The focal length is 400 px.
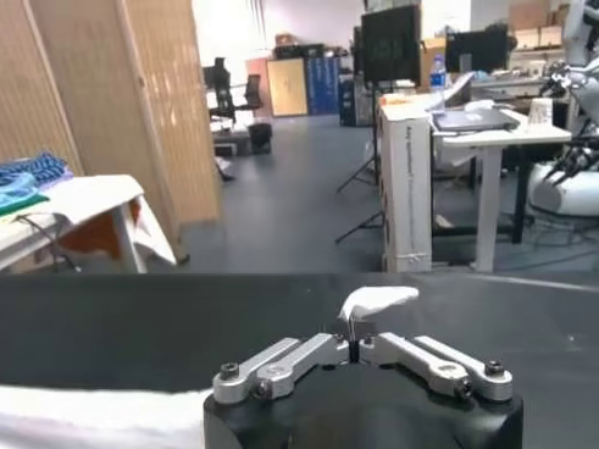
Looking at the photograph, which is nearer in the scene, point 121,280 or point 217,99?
point 121,280

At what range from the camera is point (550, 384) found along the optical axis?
12.69 inches

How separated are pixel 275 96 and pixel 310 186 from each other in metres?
4.063

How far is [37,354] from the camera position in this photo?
456 millimetres

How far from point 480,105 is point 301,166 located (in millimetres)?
2743

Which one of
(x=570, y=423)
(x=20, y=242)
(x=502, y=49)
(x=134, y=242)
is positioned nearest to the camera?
(x=570, y=423)

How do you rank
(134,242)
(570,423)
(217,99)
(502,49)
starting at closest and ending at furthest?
(570,423)
(134,242)
(502,49)
(217,99)

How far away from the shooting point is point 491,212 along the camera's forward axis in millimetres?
1351

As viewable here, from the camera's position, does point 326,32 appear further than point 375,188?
Yes

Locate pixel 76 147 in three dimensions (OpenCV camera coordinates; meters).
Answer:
(-1.221, -0.425, 2.294)

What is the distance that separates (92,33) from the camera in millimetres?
2000

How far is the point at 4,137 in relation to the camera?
217.3cm

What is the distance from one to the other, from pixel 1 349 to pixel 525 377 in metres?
0.552

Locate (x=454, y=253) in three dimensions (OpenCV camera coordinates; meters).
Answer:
(0.862, 0.159, 2.163)

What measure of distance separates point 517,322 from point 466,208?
2.496 meters

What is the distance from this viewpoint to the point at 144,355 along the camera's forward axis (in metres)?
0.431

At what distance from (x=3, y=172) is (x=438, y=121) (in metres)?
1.308

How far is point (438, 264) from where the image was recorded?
6.792 ft

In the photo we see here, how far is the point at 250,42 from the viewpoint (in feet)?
21.734

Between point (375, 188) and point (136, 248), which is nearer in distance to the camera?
point (136, 248)

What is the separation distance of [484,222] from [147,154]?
171.1 cm

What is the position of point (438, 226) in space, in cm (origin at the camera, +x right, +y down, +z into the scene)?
(84.1, 1.1, 236.4)

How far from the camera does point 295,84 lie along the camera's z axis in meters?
7.036
